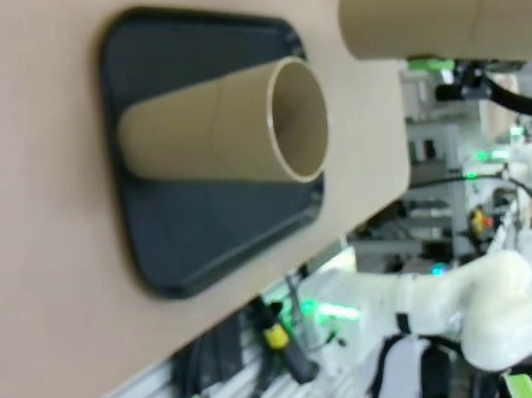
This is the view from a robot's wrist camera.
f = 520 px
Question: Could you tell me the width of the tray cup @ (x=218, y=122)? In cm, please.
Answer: 7.2 centimeters or so.

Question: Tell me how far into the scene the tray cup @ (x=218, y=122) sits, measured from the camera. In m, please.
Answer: 0.337 meters.

